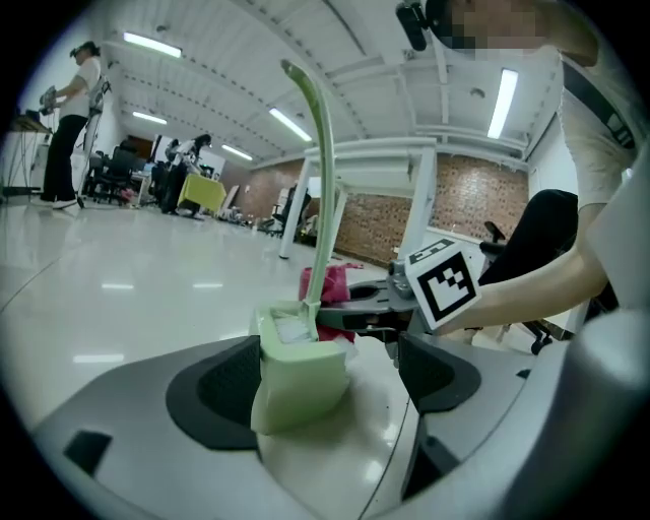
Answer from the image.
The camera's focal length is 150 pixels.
(1) Is the point at <443, 289> set back farther from the camera than the point at <385, 308>?
Solution: no
(2) Let me know the depth of the point at <248, 141>. [meters] Leave out the unit.
Solution: 4.04
(3) how far away is the point at <449, 191> from the camera in this shot
[meters] Leave out the unit.
Solution: 2.13
(4) How much farther off is the point at <349, 244> than the point at <400, 208> in meters? Leave out the unit.
Solution: 0.51
(5) Tell me the distance from the viewpoint to the point at <272, 220>. [meters] Leave out the unit.
Solution: 3.83
